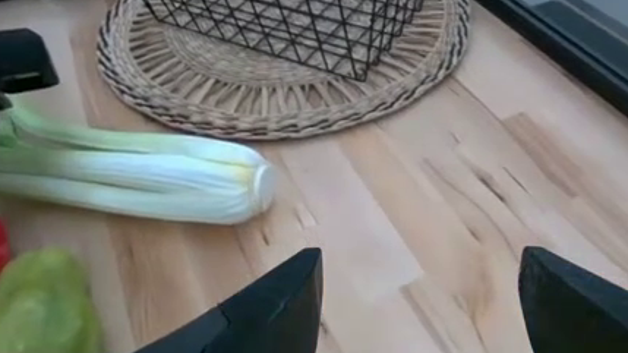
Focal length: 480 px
> Can you tell how far the spot at [505, 220] is from the camera?
Roughly 12.5 inches
> how far between the spot at [65, 199] and the spot at [475, 312]
Roughly 11.3 inches
> Checking: how far is the spot at [543, 287] from my camera right now?
Roughly 3.4 inches
> What's the distance between the spot at [543, 287] and the spot at [505, 220]?
Roughly 9.9 inches
